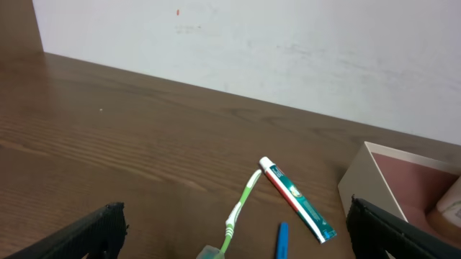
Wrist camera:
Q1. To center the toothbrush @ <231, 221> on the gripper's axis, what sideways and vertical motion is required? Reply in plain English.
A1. The sideways and vertical offset from the gripper's axis to the toothbrush @ <231, 221> is 0.001 meters left and 0.148 meters down.

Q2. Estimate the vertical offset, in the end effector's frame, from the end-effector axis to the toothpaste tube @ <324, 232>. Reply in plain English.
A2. For the arm to point straight at the toothpaste tube @ <324, 232>, its up/down shift in the tool frame is 0.170 meters down.

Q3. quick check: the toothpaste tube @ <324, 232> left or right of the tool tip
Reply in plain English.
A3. Relative to the gripper, the toothpaste tube @ <324, 232> is on the right.

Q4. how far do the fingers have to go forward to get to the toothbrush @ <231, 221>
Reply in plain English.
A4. The toothbrush @ <231, 221> lies ahead of the gripper tips, along the gripper axis, by 0.130 meters.

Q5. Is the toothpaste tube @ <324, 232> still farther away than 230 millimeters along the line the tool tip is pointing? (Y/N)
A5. N.

